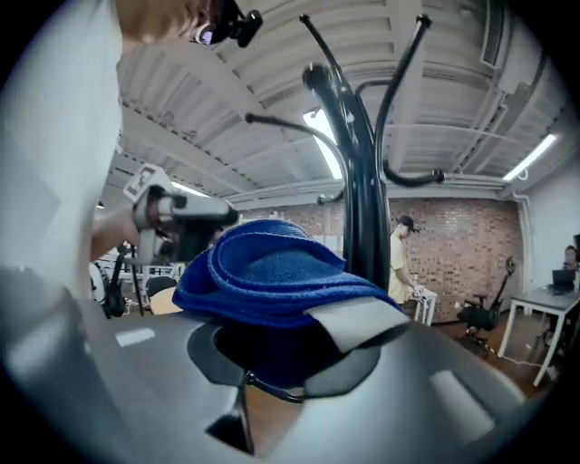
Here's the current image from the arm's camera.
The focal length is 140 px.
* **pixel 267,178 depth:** 10.2 ft
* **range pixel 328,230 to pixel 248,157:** 6.7 ft
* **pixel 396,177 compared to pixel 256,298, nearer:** Pixel 256,298
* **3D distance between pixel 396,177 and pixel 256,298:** 0.6 ft
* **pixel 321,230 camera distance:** 8.6 ft
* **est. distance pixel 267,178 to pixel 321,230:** 5.7 ft
